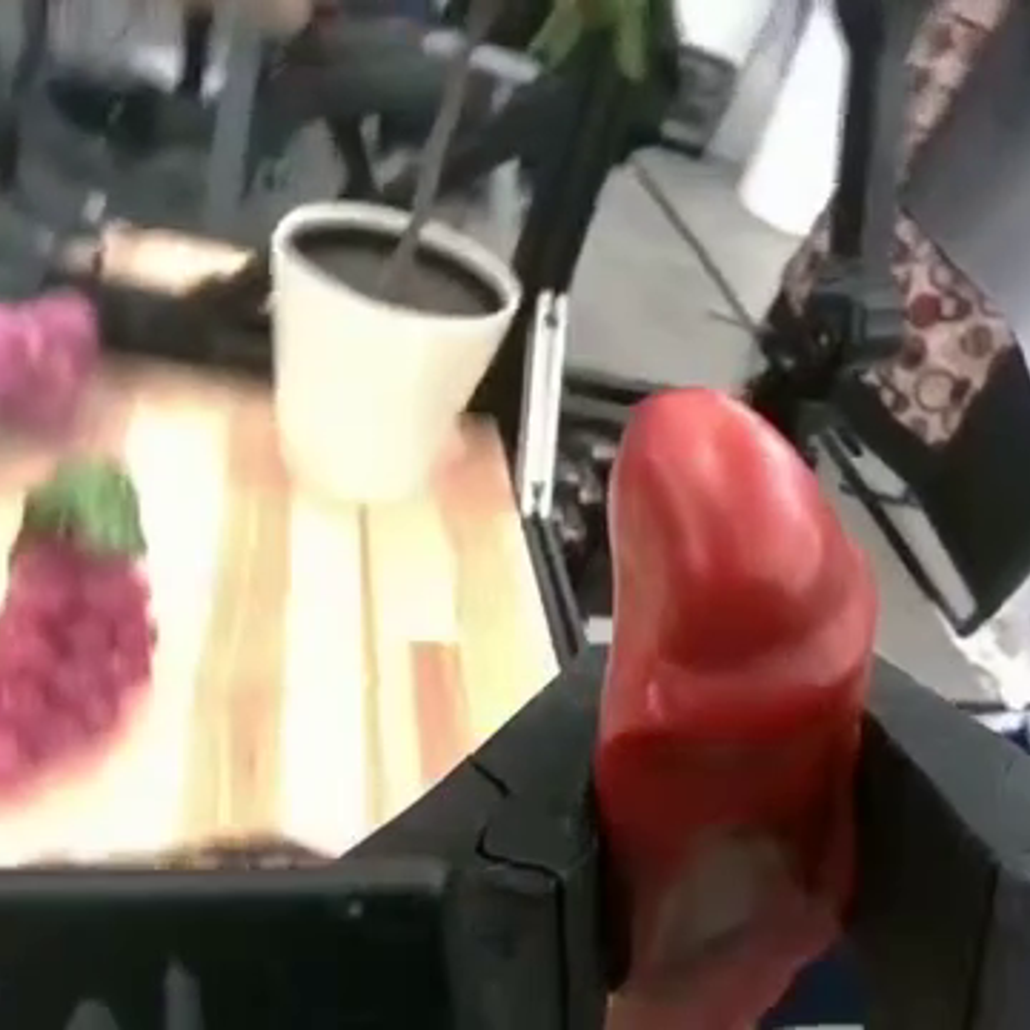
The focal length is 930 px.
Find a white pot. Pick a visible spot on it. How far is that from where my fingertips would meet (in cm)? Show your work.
Where the fingertips would meet: pixel (707, 686), depth ≈ 11.0 cm
White pot: pixel (379, 361), depth ≈ 48.2 cm
Forward = object depth − fingertip depth = 48.2 − 11.0 = 37.2 cm
Right of the fingertips ≈ -13.6 cm
Down from the fingertips ≈ -10.4 cm
Straight-line distance = √(forward² + right² + down²) = √(37.2² + (-13.6)² + (-10.4)²) = 41.0 cm
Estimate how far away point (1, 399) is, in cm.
44.4
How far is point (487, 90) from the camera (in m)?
0.533
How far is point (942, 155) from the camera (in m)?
2.585
